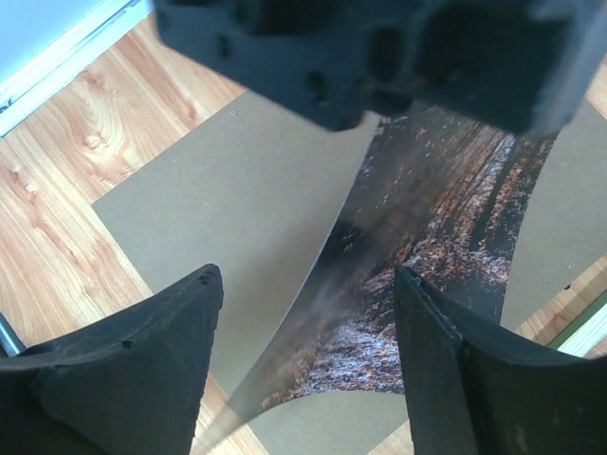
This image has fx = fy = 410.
depth gap the surface at column 34, row 85 vs the surface at column 427, row 377: 34.2 cm
distance the surface at column 452, row 406 to the surface at column 544, row 338: 31.7 cm
depth to the surface at column 544, row 338: 33.2 cm
camera-to-surface at column 306, row 227 distance: 34.6 cm
the surface at column 70, row 437 camera depth: 6.3 cm
the surface at column 229, row 420 rearward offset from the surface at column 452, row 406: 27.0 cm
dist the surface at column 427, row 377 to the surface at column 34, row 85: 49.8 cm
